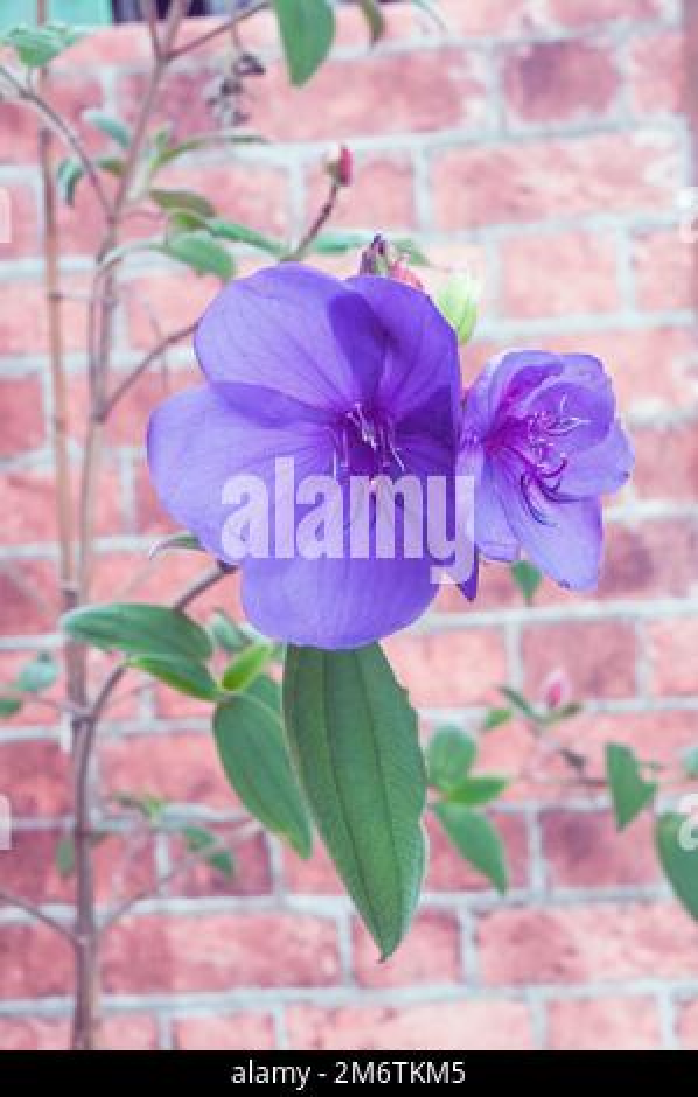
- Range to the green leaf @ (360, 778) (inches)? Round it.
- Approx. 18 inches.
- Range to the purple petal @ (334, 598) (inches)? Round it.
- Approx. 17 inches.
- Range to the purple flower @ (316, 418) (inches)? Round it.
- Approx. 18 inches.
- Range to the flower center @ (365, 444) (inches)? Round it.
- Approx. 17 inches.
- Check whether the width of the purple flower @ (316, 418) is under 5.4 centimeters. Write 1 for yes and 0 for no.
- 0
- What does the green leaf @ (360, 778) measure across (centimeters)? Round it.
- Approx. 3 centimeters.
